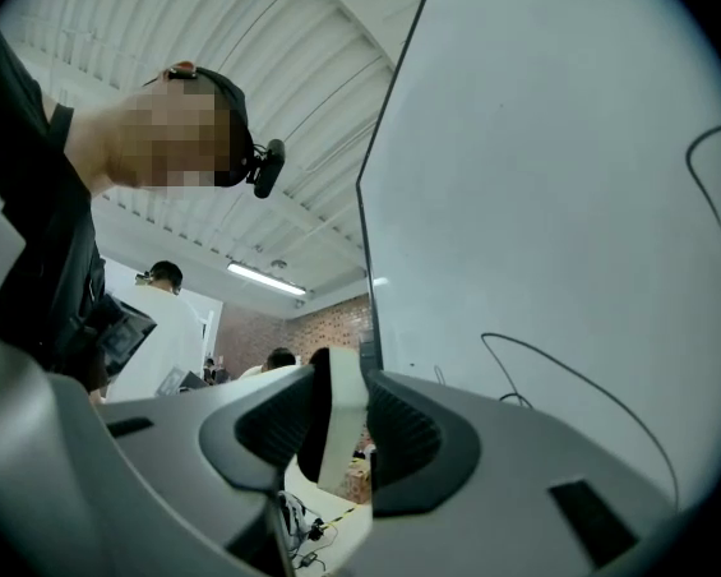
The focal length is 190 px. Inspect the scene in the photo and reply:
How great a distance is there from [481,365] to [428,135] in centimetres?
23.3

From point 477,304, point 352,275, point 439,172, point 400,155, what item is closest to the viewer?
point 477,304

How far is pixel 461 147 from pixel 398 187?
12.2 cm

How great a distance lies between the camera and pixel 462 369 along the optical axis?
138 mm

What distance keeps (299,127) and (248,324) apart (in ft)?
17.556

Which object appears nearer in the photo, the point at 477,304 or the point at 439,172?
the point at 477,304

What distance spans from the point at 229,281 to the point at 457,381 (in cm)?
360.3

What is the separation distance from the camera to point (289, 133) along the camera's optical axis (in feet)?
3.931

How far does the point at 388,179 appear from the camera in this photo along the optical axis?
284 mm

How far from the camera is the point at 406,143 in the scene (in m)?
0.227

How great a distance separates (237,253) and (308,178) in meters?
1.664

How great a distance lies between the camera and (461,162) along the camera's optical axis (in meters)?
0.139

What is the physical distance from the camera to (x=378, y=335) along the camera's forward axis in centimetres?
29.3

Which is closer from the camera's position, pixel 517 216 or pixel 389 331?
pixel 517 216

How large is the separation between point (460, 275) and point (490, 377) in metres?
0.078

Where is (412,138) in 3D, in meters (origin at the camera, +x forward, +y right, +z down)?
(0.210, 0.073, -0.195)

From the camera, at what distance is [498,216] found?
11.2 centimetres

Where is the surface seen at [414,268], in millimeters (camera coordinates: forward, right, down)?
(213, 60, -22)

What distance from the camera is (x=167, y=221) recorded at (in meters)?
1.700

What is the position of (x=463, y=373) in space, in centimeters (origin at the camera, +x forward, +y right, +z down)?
(13.5, 7.9, 6.5)

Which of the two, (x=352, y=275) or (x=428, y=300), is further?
(x=352, y=275)

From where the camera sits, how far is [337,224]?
2.226m

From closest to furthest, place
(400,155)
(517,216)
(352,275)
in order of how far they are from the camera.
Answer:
(517,216) → (400,155) → (352,275)
